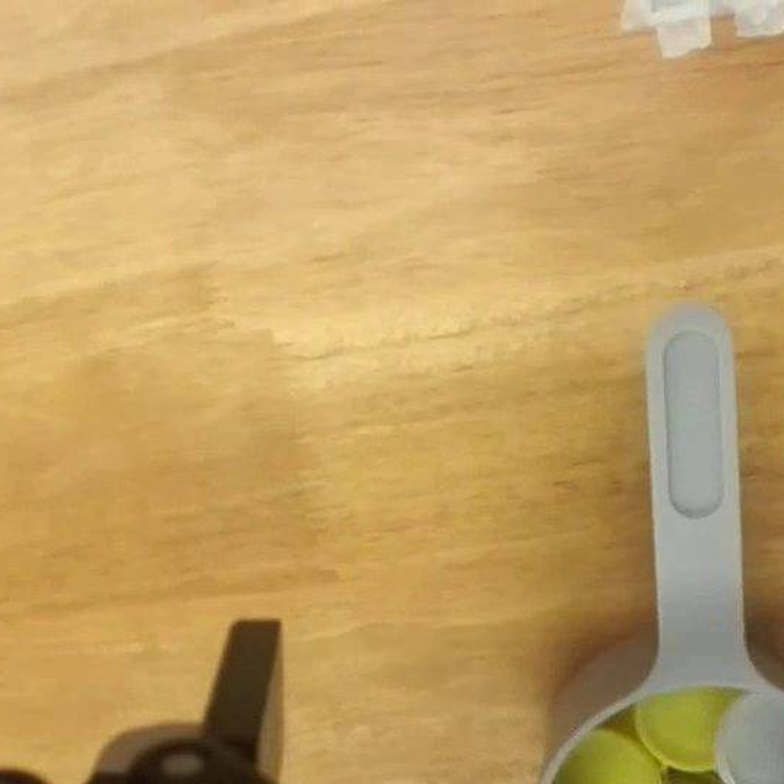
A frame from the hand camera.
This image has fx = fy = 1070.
**Question:** Length of the handle (mm)? Answer in a sentence.
**Answer:** Taking its longest dimension, the handle measures about 79 mm.

**Question:** Is the handle's width under 8 mm? True or false?
**Answer:** false

